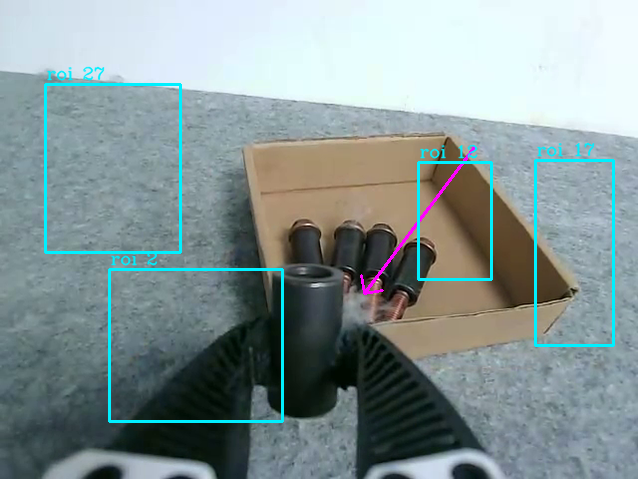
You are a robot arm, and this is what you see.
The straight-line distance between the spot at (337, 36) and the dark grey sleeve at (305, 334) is 36.6 cm.
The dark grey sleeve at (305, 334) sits 10.2 cm from the camera.
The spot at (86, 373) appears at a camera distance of 21.2 cm.
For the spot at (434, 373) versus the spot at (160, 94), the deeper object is the spot at (160, 94).
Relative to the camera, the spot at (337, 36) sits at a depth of 40.5 cm.
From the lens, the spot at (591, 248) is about 32.4 cm away.
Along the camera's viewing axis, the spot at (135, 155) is 34.8 cm out.
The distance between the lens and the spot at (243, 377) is 9.7 cm.
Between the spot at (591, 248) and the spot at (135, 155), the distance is 34.6 cm.
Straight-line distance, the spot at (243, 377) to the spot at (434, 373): 15.8 cm.
